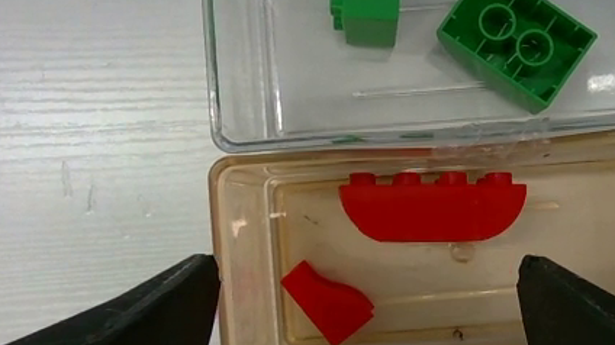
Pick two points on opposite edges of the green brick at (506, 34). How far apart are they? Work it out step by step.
Physical size ~ 4.7 cm
Edge pixels: (458, 1), (567, 76)
Size in pixels = sqrt((567 - 458)**2 + (76 - 1)**2) = 132 px
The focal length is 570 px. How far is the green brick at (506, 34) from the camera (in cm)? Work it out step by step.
Depth = focal length * physical size / size in pixels = 570 * 4.7 / 132 = 20.3 cm
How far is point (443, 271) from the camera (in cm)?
22.5
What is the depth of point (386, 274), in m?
0.225
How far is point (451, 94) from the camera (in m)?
0.225
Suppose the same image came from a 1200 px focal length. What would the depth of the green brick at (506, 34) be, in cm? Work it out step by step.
Depth = focal length * physical size / size in pixels = 1200 * 4.7 / 132 = 42.7 cm
